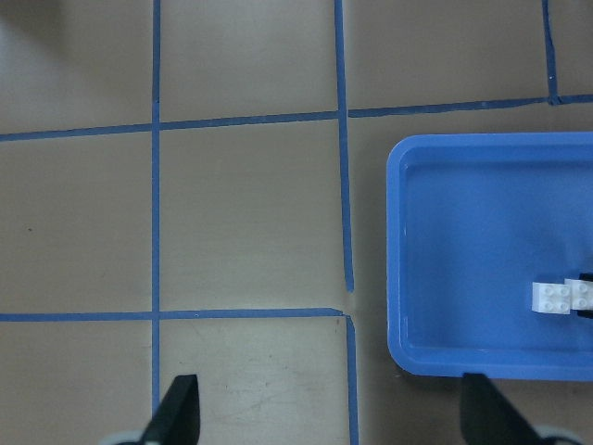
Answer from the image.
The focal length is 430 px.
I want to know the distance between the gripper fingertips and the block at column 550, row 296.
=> 15.7 inches from the fingertips.
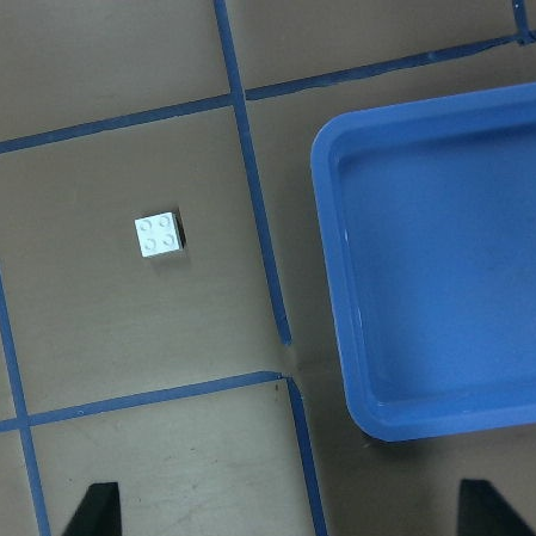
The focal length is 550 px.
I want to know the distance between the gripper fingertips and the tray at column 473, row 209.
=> 14.8 inches from the fingertips.
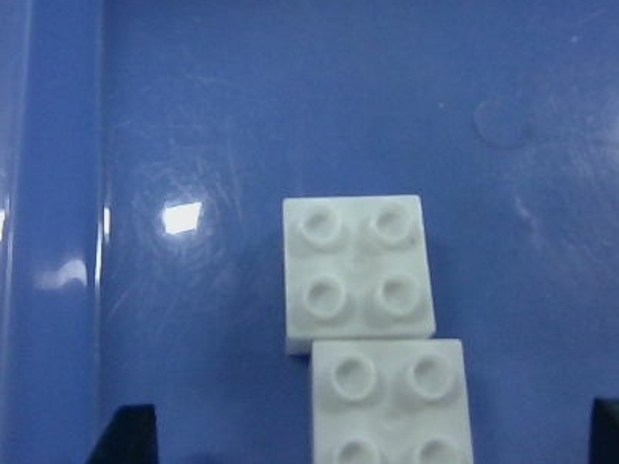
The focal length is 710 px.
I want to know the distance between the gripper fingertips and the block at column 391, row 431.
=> 0.8 inches from the fingertips.
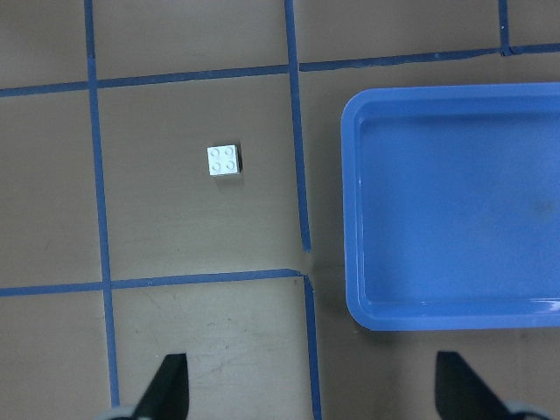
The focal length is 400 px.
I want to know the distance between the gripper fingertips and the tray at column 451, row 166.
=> 14.8 inches from the fingertips.
